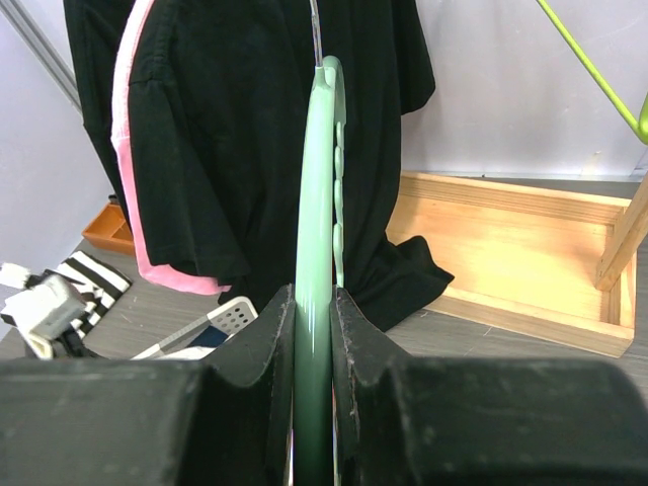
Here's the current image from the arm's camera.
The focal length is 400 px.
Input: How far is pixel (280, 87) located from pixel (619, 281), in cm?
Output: 49.2
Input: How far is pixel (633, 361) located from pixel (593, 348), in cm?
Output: 4.5
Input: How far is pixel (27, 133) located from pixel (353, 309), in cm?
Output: 96.8
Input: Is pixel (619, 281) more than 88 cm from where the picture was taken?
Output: no
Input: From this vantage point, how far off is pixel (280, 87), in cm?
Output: 39.9
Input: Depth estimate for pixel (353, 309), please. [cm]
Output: 11.6
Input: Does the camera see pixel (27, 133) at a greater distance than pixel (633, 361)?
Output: yes
